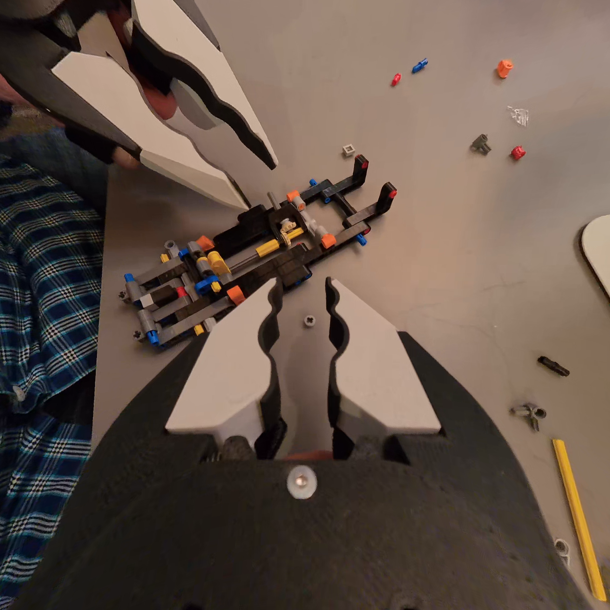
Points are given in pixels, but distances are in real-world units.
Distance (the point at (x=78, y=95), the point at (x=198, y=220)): 9.3 cm
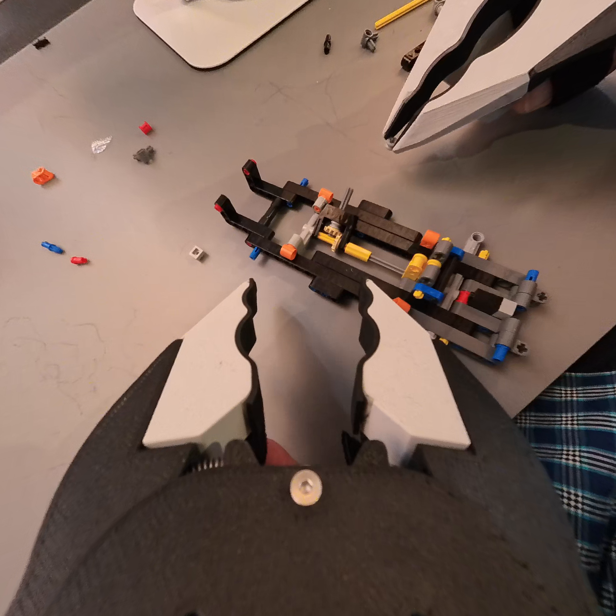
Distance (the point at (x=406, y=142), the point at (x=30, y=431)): 30.7 cm
